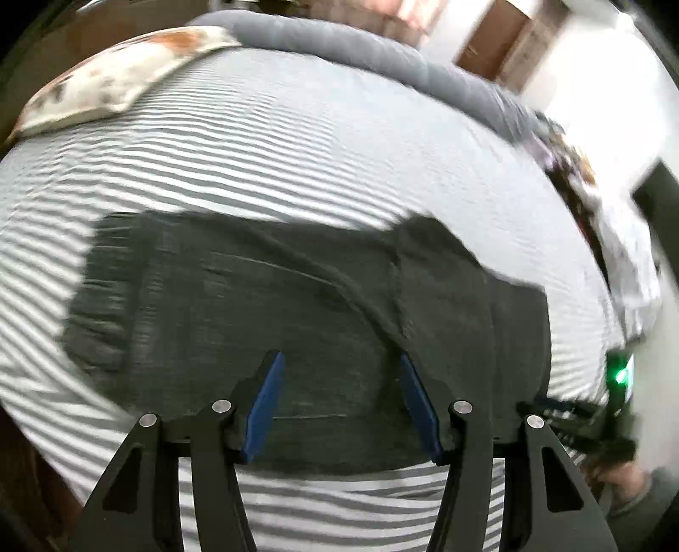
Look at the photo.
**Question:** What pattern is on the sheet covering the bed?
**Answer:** Grey and white stripes

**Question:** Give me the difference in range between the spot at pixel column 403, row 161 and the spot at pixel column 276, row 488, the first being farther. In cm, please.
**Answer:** 23.9

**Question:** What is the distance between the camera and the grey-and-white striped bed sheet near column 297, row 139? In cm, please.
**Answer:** 31.2

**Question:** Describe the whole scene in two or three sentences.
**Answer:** A dark garment lies spread out on a bed, with black gripper jaws with blue pads reaching in from the bottom of the view. Another gripper device with a green light is held by a hand at the right. A patterned pillow and a long grey roll lie along the far side of the bed.

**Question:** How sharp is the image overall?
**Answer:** Somewhat soft and blurry

